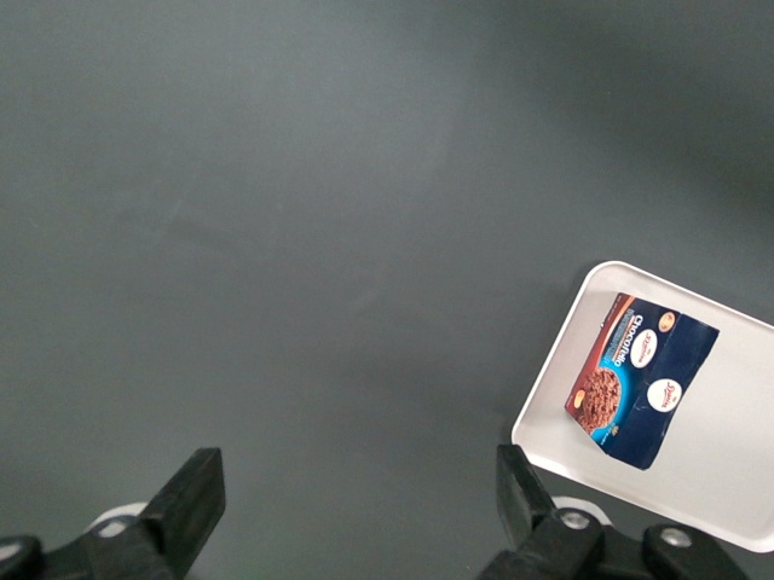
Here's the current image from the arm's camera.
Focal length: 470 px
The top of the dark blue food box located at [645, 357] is 12.4 cm above the work surface.
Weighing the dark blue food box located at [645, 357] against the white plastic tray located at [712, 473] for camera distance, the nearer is the dark blue food box.
